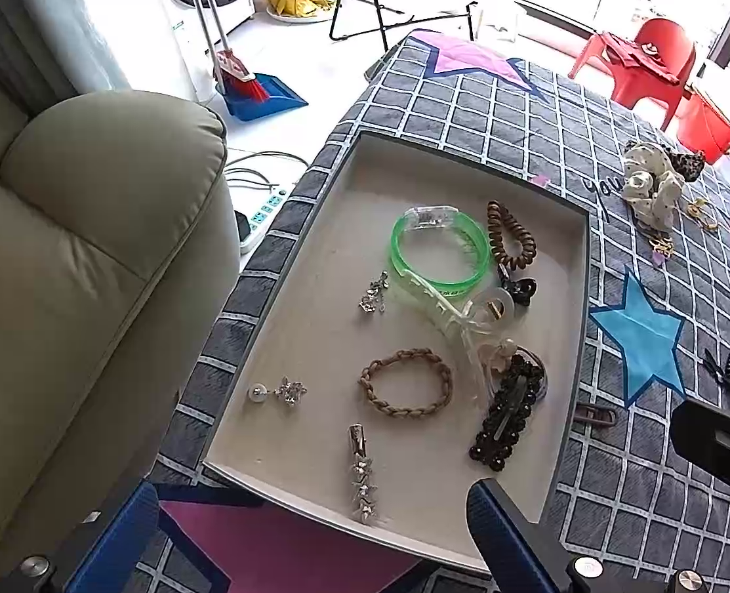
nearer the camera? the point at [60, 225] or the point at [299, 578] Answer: the point at [299, 578]
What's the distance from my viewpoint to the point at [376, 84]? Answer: roughly 43.2 centimeters
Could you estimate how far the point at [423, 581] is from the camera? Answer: roughly 21.1 centimeters
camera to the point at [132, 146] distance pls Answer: roughly 45.1 centimeters
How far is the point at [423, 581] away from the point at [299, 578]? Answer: roughly 8.1 centimeters
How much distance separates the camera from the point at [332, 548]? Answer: roughly 22.0 centimeters
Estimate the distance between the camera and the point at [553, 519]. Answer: roughly 23.2 centimeters
